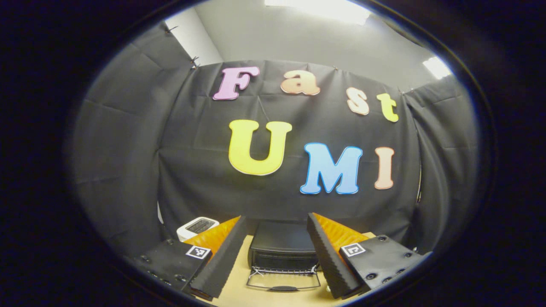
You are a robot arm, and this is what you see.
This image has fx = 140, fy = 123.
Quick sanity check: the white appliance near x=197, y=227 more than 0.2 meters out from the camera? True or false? True
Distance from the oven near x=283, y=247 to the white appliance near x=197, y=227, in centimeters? ~39.8 centimeters
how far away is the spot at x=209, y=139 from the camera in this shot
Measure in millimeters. The camera is 711 millimeters from the spot at x=209, y=139.
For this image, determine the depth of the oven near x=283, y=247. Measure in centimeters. Maybe 39.3 centimeters.
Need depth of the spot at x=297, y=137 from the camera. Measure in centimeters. Its depth is about 71.3 centimeters.
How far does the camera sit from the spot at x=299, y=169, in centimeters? Around 70.1 centimeters.
